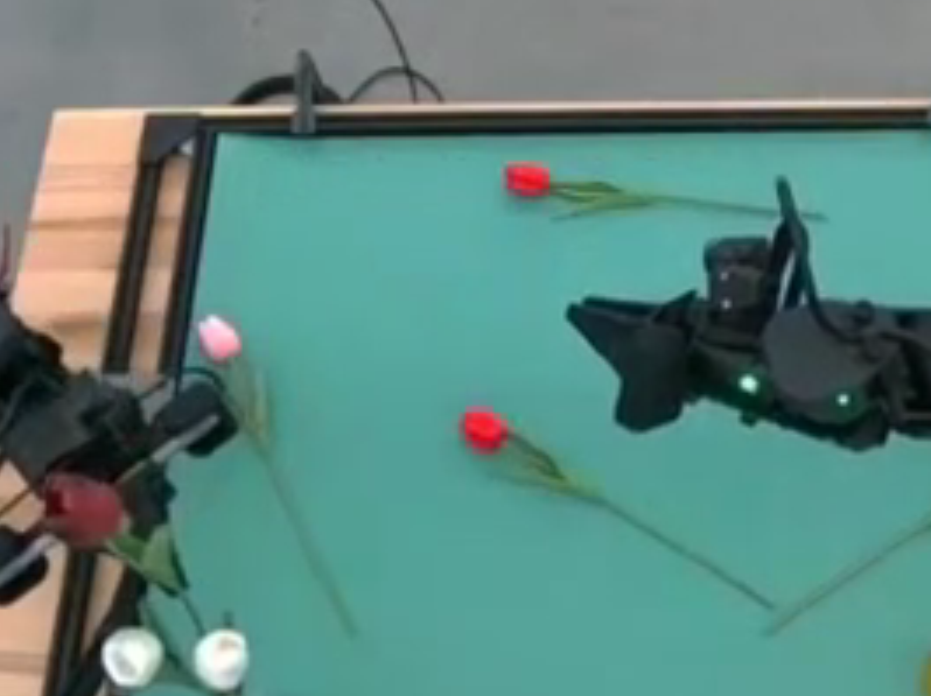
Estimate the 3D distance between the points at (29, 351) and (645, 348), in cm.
38.8
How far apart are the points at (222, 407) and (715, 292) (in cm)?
32.8
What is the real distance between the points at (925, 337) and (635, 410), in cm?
18.8
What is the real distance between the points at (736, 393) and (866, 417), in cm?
8.3
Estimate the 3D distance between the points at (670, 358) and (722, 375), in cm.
6.8
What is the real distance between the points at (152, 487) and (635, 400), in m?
0.319
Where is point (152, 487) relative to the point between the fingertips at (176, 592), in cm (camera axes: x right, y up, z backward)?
-2.3, 6.3, -1.8
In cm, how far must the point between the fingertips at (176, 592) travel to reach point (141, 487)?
6.9
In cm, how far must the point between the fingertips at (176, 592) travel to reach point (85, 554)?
7.2
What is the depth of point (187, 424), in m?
0.715
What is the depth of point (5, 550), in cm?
67.4
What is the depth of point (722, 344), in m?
0.717
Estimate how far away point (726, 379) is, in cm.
71.5
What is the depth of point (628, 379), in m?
0.669
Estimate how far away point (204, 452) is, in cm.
76.4
